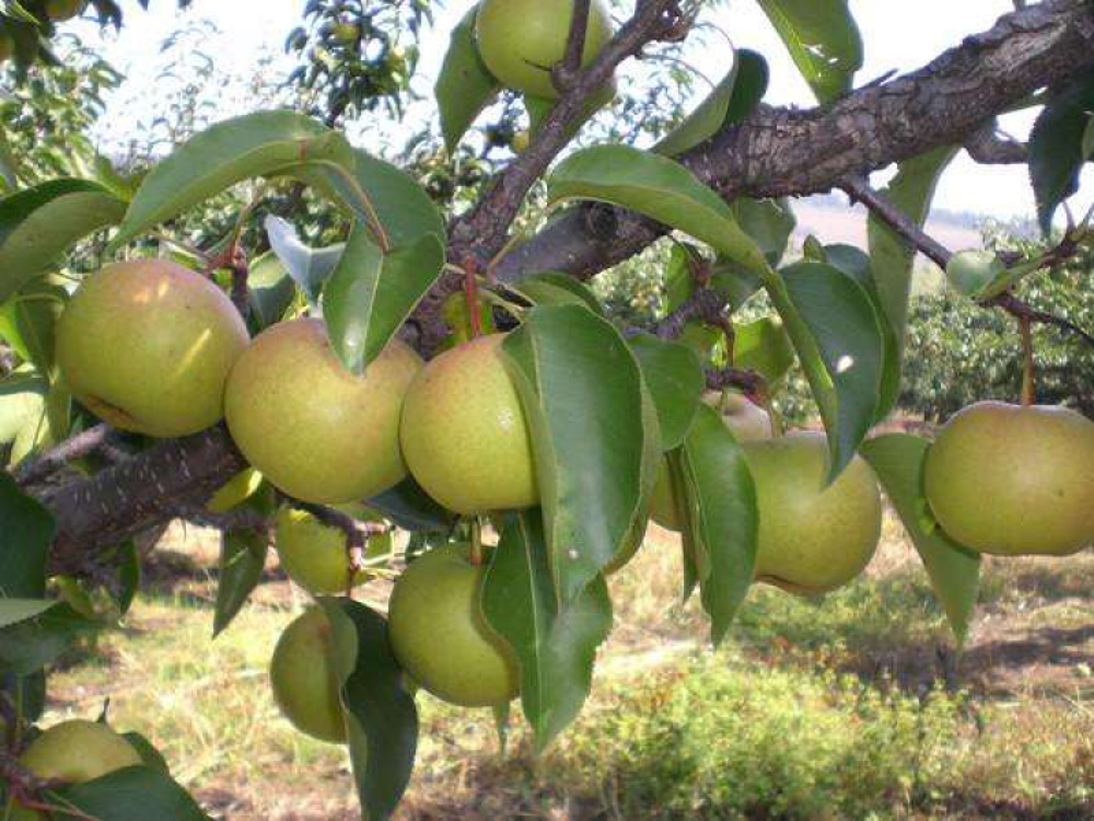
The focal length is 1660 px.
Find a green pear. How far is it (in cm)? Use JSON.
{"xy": [319, 413], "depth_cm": 62.0}
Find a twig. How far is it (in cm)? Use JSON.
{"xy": [896, 220], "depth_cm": 70.8}
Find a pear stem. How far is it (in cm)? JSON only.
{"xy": [1027, 363], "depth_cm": 74.6}
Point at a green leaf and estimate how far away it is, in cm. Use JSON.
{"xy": [584, 437], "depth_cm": 56.6}
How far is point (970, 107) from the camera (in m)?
0.69
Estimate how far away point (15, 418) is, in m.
0.96
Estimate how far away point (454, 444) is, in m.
0.59
